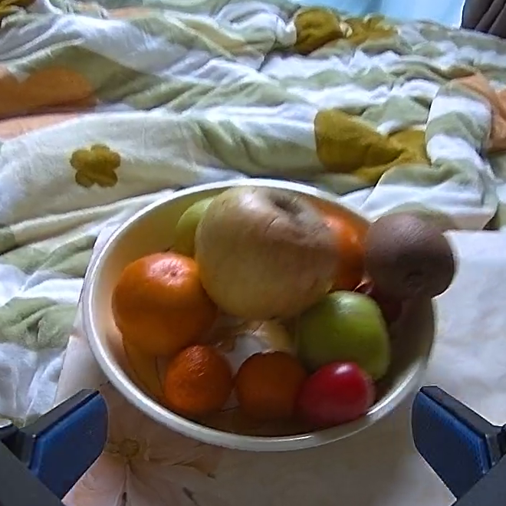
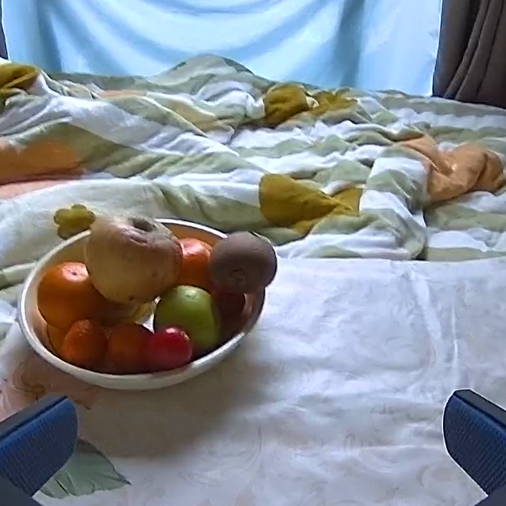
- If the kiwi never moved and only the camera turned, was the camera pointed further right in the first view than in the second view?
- no
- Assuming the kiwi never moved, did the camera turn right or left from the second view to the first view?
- left
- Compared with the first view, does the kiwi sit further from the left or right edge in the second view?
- right
